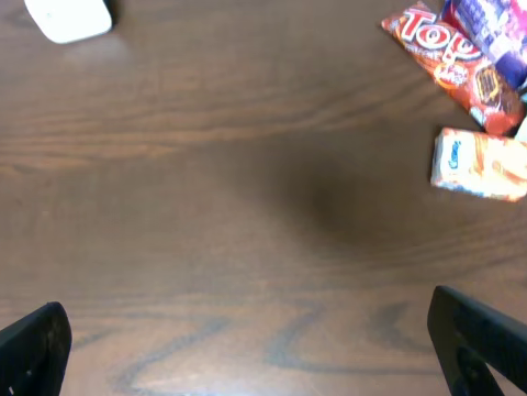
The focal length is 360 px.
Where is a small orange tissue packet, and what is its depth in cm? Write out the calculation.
Pixel: (480, 160)
Endpoints: (477, 194), (486, 135)
Size in the image = √((486 − 477)² + (194 − 135)²) = 60 px
True size ≈ 5.4 cm
Depth = focal length × true size / size in the image = 360 × 5.4 / 60 = 32.4 cm
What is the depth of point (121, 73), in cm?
43.6
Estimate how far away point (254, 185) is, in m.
0.363
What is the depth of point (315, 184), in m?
0.355
